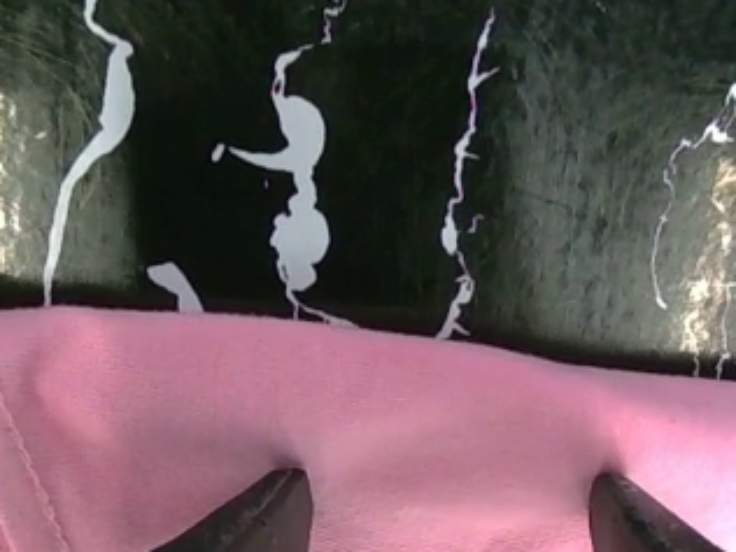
Point [706, 357]: less than 22 centimeters from camera? Answer in JSON. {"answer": true}
Need depth of point [539, 485] from the camera. In centimetres, please. Answer in JSON. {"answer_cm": 15.1}
I need the actual distance from point [653, 220] to point [606, 57], not the on-screen one. In centimetres, please. Answer in JSON. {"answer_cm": 2.7}
Estimate the camera's range to point [606, 57]. In centimetres, please. Answer in JSON. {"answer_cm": 13.9}
What is the distance between point [683, 280] and point [408, 22], measured point to point? In centimetres, please. Answer in JSON. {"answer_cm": 6.2}
What's the camera depth reading for point [408, 22]? In centimetres, please. Answer in JSON. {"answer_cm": 13.4}
